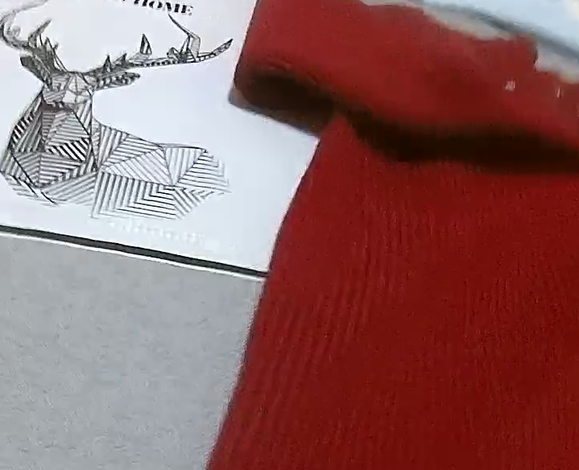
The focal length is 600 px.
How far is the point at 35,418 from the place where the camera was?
0.21 metres

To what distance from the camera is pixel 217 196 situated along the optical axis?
31.9cm

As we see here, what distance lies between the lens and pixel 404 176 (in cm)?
34.6

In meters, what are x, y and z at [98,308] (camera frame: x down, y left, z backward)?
(0.031, 0.084, -0.255)

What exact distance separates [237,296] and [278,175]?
0.299 feet

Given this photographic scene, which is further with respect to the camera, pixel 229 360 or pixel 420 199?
pixel 420 199

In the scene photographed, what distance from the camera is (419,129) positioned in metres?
0.36

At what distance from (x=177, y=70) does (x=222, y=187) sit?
0.356ft

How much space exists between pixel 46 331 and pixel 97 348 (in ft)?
0.08

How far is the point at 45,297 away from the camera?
0.25 metres

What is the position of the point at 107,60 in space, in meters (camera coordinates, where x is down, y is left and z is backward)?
(-0.118, 0.114, -0.373)

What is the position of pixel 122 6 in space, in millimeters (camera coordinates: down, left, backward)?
(-179, 117, -424)

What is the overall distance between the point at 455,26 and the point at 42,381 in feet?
1.76

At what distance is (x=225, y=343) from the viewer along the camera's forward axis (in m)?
0.26

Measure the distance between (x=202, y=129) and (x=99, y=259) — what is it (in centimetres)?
11.6

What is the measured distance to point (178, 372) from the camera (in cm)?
24.7

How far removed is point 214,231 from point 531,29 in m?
0.53

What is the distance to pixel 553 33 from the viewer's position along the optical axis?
25.71 inches

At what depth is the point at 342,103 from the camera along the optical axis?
36.4cm
